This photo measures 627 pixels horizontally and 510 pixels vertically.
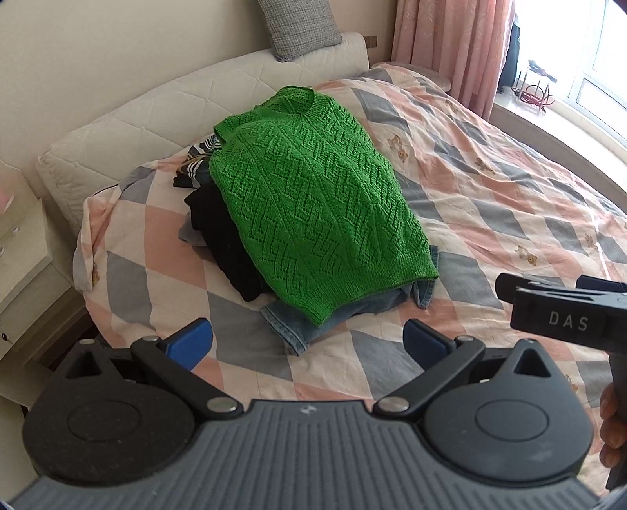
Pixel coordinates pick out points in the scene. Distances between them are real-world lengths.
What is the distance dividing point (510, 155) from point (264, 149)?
3.103 ft

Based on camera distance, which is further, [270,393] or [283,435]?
[270,393]

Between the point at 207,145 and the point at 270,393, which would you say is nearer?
the point at 270,393

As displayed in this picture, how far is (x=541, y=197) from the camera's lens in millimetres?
730

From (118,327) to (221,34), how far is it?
1.009 metres

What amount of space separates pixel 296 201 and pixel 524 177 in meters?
0.851

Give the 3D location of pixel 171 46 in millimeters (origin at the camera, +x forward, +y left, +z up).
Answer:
(703, 476, 704)

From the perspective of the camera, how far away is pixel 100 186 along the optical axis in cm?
64.7

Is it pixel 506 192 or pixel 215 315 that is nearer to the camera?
pixel 215 315

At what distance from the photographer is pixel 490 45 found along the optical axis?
42.66 inches

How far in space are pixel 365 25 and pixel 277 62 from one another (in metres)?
0.814

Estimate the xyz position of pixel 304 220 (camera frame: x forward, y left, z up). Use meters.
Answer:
(0.439, 0.014, 0.055)

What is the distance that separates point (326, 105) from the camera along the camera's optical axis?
1.834 feet

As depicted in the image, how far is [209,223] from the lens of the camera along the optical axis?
1.421ft

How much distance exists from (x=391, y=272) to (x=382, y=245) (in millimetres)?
51

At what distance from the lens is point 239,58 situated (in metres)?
0.860

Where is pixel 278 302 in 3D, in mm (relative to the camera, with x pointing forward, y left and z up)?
(494, 60, -79)

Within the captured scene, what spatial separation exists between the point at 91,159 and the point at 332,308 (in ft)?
2.490

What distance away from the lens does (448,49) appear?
1260 millimetres

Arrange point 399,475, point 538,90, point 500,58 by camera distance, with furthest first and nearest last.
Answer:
point 538,90
point 500,58
point 399,475

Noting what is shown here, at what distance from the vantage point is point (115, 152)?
25.50 inches

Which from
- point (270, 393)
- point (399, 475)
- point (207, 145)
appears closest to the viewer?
point (399, 475)

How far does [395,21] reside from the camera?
4.565 feet
